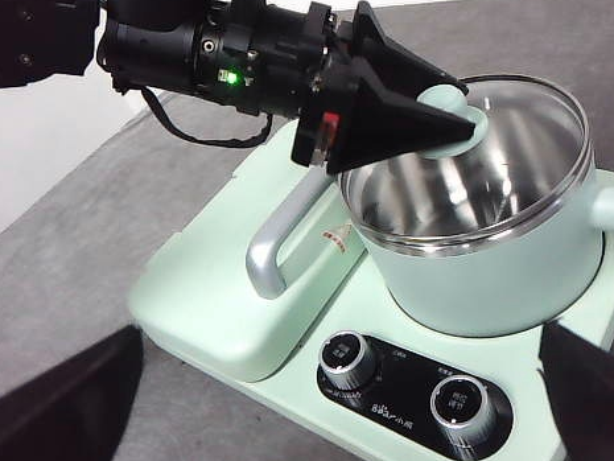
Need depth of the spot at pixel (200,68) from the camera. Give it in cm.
32.1
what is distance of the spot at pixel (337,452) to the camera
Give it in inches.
16.9
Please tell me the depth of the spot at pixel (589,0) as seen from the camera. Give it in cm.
69.7
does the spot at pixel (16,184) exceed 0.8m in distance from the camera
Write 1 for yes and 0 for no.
1
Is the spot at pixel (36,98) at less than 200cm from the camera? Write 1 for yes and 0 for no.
1
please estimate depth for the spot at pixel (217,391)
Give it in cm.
51.4
